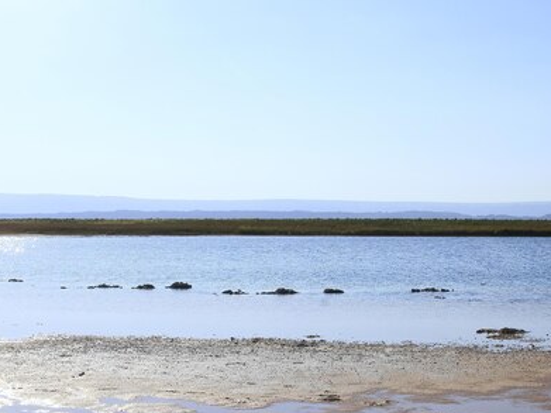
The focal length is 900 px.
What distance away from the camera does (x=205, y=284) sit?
53.9 metres

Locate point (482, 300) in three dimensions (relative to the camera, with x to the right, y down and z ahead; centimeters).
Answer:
(1020, 465, 4392)

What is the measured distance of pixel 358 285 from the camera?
173 ft

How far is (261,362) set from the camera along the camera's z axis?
23900 millimetres

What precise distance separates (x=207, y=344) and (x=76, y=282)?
1172 inches

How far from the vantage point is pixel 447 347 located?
2713 centimetres

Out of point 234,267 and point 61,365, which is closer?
point 61,365

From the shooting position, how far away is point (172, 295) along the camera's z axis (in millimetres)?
46871

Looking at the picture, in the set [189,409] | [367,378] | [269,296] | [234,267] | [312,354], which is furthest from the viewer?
[234,267]

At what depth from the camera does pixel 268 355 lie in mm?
25228

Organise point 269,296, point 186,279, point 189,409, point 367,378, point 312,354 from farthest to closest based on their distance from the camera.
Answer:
point 186,279, point 269,296, point 312,354, point 367,378, point 189,409

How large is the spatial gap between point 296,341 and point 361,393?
8.51 metres

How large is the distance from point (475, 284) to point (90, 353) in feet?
109

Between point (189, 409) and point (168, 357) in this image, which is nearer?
point (189, 409)

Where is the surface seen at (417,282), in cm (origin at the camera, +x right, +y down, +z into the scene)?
(866, 463, 5433)

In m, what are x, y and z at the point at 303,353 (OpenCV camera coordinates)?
(0.82, 4.26, 25.87)

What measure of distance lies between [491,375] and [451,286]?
30.2m

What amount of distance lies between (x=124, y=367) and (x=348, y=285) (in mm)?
30880

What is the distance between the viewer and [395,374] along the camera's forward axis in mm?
22007

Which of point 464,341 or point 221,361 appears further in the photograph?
point 464,341

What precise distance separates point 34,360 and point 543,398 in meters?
13.2

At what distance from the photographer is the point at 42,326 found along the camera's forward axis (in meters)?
32.7

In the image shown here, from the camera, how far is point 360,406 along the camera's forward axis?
18211mm
